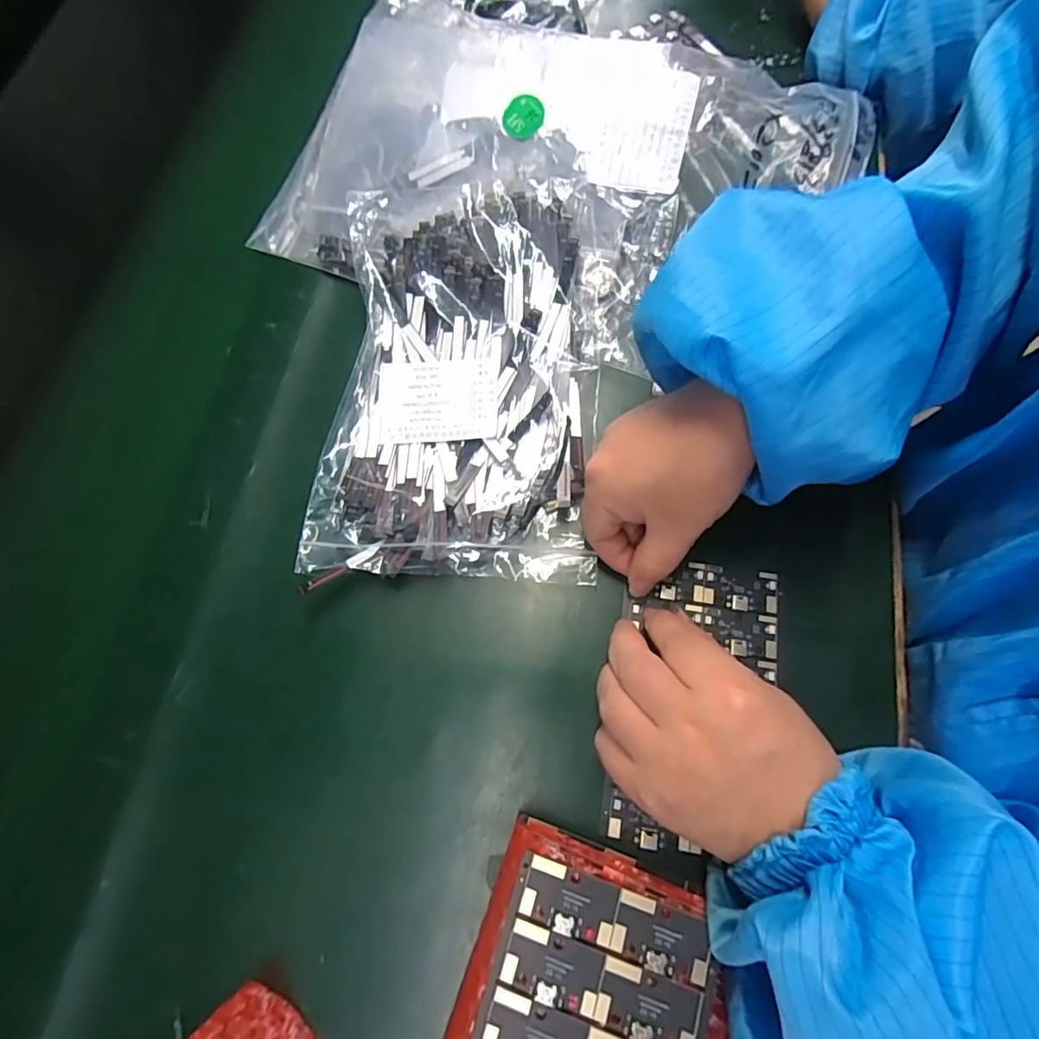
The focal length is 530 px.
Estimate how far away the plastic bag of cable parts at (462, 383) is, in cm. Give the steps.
Endpoints: (475, 190), (475, 576)
True size ≈ 21.5 cm
Size in pixels = 576 - 190 = 386 px
Distance from the camera = focal length * true size / size in pixels = 530 * 21.5 / 386 = 29.5 cm
